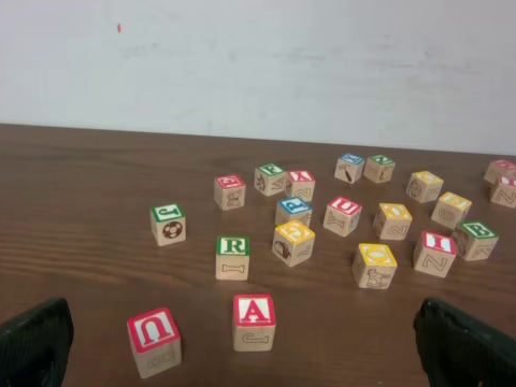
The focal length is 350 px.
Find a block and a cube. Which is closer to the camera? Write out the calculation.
Block: pixel (154, 332), depth: about 24.2 cm
Cube: pixel (373, 268), depth: about 31.6 cm
Depths: 24.2 < 31.6
Closer to the camera: block
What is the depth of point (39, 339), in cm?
8.3
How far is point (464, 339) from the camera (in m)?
0.072
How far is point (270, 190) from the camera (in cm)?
45.6
